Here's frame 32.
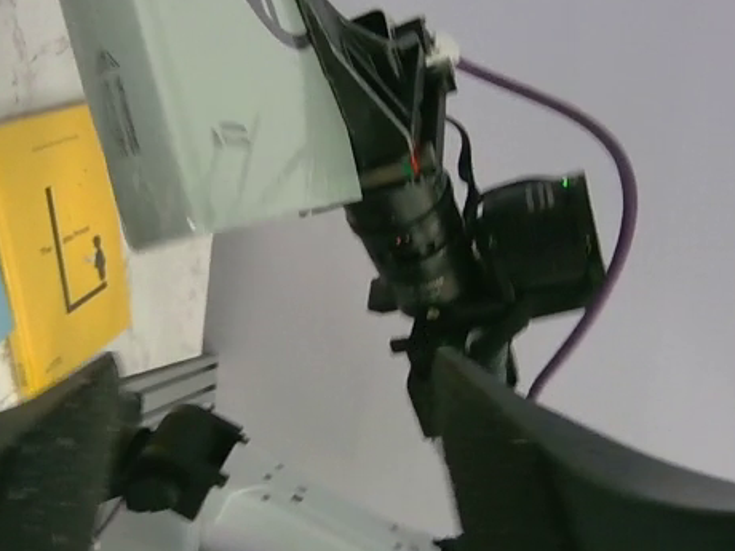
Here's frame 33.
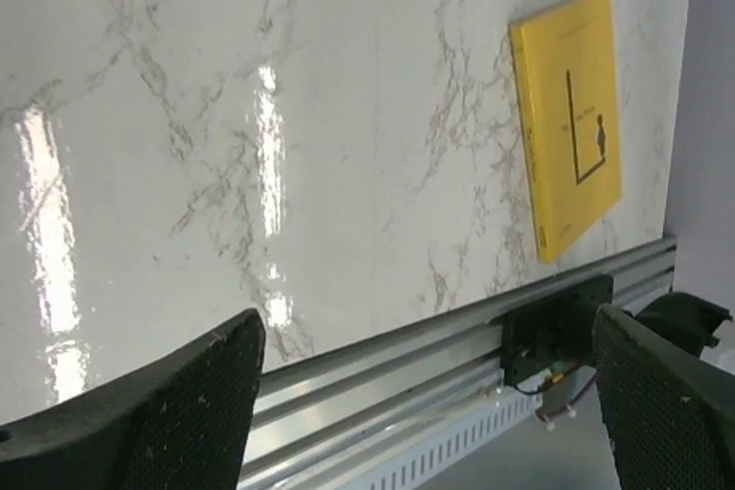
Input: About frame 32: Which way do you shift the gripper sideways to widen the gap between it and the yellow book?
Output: right
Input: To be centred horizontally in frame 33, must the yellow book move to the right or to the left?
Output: left
